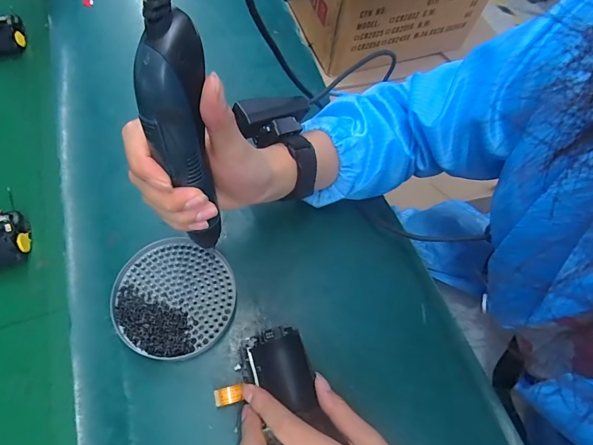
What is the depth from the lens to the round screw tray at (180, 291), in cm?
35.4
